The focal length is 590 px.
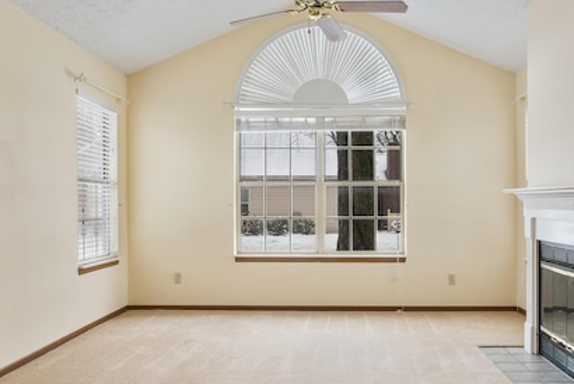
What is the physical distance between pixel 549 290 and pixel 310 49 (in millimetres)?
3684

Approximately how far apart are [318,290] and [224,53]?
9.38 feet

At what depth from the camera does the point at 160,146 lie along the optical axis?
6.75m

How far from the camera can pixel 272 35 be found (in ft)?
21.8

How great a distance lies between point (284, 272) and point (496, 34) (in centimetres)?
331

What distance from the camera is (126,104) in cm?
677

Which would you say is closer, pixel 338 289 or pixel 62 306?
pixel 62 306

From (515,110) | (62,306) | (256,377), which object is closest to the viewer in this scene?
(256,377)

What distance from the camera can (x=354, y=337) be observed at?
5225 mm

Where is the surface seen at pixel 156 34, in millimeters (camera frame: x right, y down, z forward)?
(-1292, -1562, 5946)

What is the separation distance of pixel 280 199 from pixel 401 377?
3.16 m

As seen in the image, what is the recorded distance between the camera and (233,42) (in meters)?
6.70

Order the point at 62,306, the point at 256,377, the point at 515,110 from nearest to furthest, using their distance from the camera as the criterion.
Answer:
the point at 256,377, the point at 62,306, the point at 515,110

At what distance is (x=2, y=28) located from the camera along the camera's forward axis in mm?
4296

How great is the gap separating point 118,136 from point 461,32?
379 cm

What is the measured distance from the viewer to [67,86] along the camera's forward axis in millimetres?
5318

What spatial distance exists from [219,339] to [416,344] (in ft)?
5.63

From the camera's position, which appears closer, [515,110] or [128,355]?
[128,355]

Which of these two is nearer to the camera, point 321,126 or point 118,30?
point 118,30

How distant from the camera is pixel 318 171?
6.77m

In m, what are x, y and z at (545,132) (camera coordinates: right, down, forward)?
(1.93, -0.44, 4.30)

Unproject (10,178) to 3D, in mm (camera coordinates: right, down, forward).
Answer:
(-1986, -95, 4365)

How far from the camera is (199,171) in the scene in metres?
6.70
